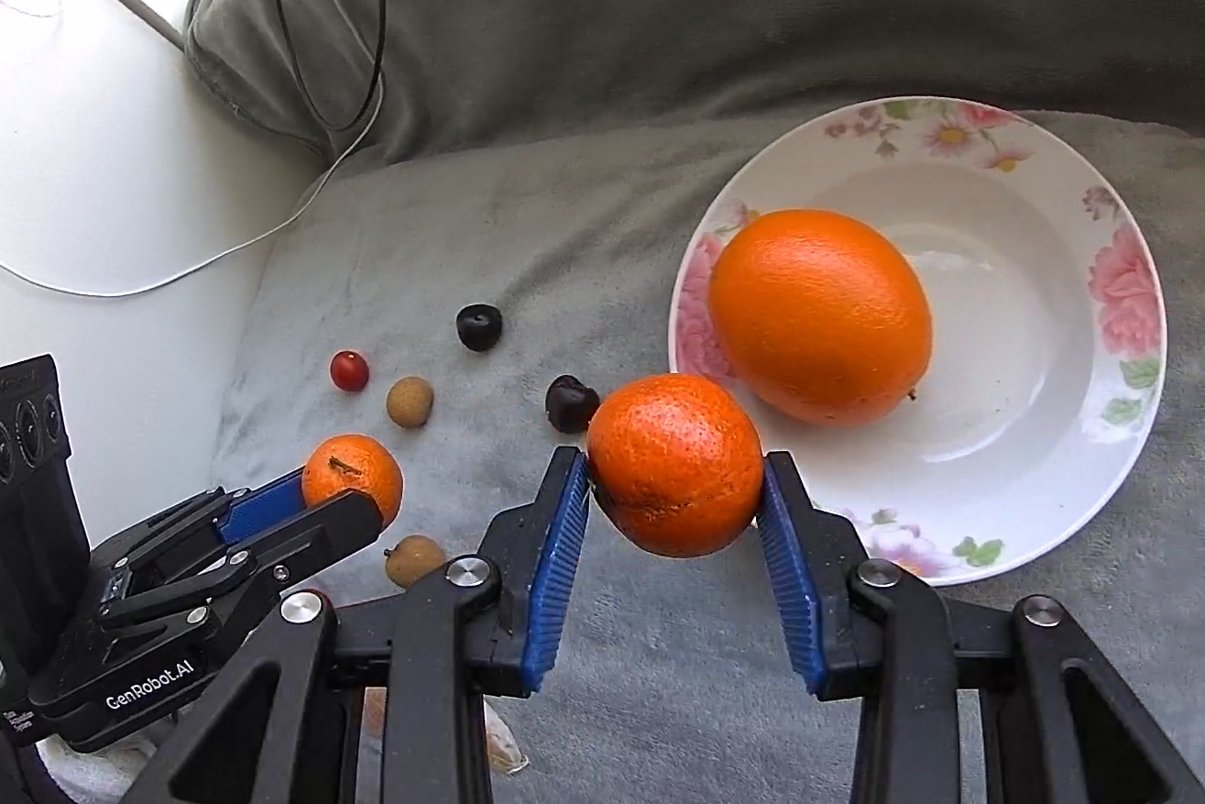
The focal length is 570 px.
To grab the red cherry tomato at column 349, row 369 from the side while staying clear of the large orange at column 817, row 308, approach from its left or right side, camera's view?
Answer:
left
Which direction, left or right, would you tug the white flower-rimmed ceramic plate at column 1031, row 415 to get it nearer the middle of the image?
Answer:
left
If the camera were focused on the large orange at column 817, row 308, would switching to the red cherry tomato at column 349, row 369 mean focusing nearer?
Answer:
no
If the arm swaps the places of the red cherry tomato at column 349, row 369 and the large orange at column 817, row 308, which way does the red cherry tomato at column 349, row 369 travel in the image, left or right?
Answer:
right
